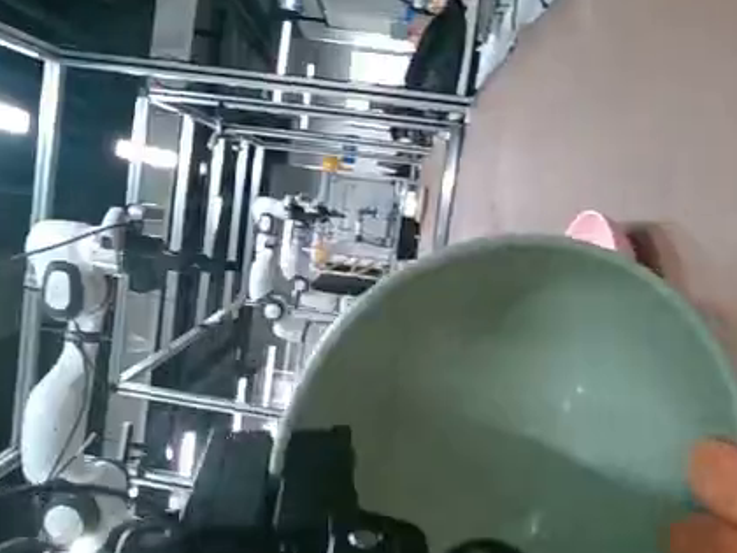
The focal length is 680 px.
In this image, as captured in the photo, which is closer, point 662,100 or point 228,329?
point 662,100

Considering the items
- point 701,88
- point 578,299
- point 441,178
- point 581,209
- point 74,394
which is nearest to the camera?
point 578,299

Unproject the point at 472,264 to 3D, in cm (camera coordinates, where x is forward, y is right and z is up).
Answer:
(15.5, 2.3, 0.3)

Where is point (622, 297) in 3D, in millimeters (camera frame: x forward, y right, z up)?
(161, 58, -5)

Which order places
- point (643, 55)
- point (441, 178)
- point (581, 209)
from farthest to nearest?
1. point (441, 178)
2. point (581, 209)
3. point (643, 55)

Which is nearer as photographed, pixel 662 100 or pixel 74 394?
pixel 662 100

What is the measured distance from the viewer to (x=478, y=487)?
7.29 inches

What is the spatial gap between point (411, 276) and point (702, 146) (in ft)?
1.05

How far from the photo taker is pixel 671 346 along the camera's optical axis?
162mm

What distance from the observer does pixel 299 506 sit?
0.382 ft

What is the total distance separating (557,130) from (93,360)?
3.205 feet

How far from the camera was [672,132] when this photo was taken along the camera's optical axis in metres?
0.45

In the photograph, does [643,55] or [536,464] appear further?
[643,55]

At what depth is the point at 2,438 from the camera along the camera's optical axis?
12.210 ft

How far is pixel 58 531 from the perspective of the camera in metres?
1.12

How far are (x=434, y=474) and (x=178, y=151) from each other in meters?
4.36

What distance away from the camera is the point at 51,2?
4.07m

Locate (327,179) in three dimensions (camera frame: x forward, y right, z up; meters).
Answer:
(4.725, -0.292, 0.677)

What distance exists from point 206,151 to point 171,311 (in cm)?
107.5

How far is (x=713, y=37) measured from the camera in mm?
405

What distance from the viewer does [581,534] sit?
178 mm

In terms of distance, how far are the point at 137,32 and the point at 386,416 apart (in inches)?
200.39

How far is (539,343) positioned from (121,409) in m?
3.88
